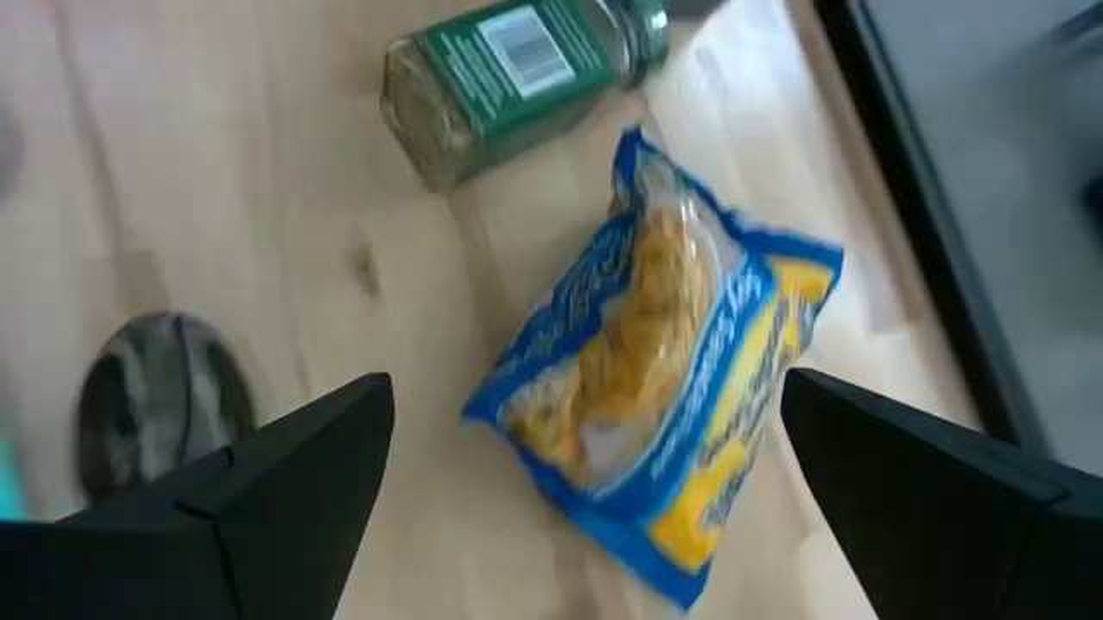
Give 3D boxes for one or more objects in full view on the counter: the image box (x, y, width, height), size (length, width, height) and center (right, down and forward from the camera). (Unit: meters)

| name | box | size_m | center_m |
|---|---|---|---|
| blue yellow snack bag | [464, 129, 379, 479] | [0.140, 0.107, 0.058] | [0.040, 0.016, 0.199] |

